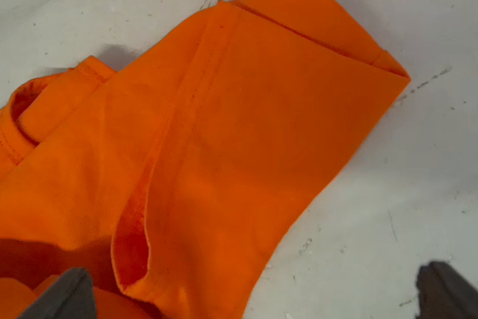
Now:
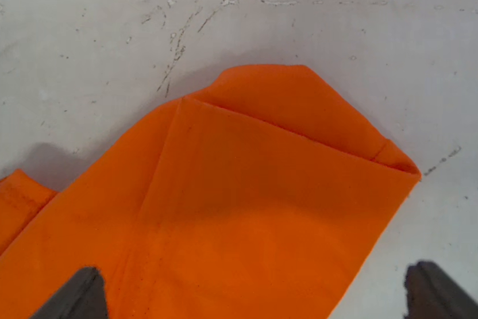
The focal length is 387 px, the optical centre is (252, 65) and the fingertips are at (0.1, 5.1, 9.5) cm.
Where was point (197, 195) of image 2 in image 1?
[225, 78]
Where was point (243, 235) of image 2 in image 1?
[260, 114]
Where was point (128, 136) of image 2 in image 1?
[175, 31]
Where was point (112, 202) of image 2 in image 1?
[159, 79]
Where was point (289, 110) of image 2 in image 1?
[303, 20]
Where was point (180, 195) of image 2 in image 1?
[211, 76]
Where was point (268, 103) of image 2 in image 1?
[287, 14]
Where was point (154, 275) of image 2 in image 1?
[187, 136]
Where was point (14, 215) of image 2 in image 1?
[86, 85]
